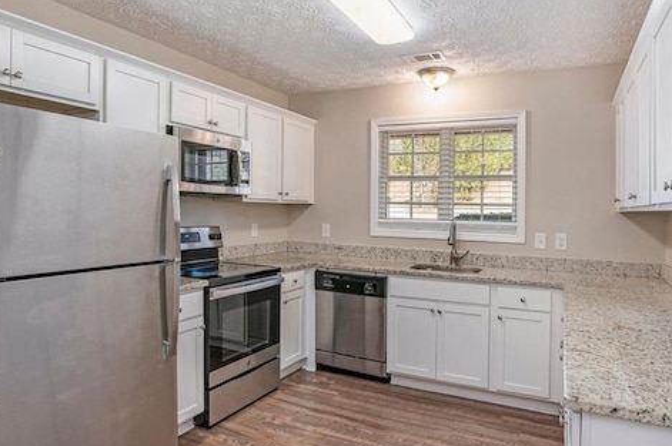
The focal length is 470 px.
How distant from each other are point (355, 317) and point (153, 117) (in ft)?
6.74

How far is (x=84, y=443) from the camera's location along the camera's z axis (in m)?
1.91

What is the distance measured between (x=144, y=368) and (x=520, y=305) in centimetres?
231

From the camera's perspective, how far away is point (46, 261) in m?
1.76

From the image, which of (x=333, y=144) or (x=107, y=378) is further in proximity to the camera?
(x=333, y=144)

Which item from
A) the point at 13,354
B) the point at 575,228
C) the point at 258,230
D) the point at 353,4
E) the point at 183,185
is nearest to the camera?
the point at 13,354

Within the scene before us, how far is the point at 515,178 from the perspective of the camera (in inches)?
145

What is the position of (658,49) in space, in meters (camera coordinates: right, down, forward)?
(1.22, -0.66, 1.71)

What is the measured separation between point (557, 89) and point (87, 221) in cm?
325

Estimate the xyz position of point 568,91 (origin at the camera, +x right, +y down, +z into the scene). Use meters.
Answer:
(1.75, -0.99, 3.44)

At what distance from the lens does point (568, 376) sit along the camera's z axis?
4.43 ft

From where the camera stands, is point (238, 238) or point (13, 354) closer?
point (13, 354)

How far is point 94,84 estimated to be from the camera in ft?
8.04

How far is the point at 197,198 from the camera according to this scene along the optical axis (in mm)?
3493

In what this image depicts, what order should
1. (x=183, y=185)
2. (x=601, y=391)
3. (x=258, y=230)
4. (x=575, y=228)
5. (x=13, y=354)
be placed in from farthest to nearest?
(x=258, y=230) > (x=575, y=228) > (x=183, y=185) > (x=13, y=354) > (x=601, y=391)

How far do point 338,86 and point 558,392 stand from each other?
116 inches

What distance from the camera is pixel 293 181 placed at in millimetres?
4127

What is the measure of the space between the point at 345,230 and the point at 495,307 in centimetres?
160

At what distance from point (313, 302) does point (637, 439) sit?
114 inches

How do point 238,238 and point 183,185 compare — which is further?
point 238,238

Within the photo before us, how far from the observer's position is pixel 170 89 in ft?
9.46

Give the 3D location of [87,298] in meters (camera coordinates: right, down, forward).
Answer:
(-0.97, 0.29, 1.89)

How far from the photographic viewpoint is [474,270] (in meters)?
3.63
